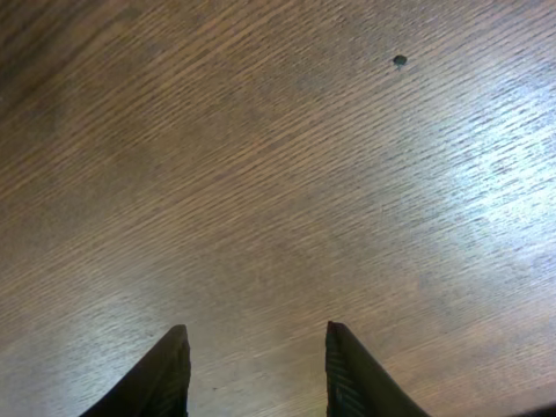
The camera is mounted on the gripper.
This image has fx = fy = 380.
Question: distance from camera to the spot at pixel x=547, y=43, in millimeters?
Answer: 151 millimeters

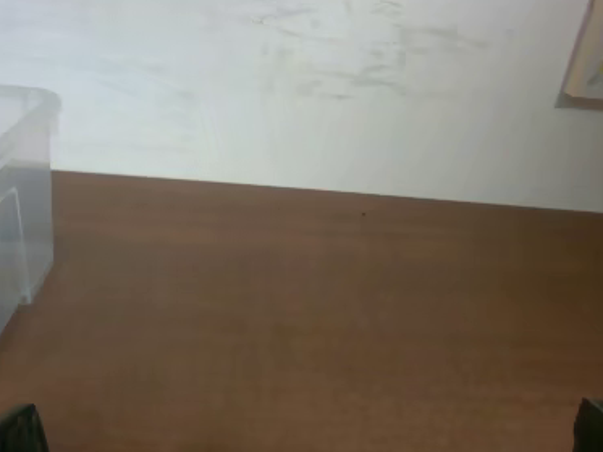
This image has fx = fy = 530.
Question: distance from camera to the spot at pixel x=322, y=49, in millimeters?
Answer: 567 millimeters

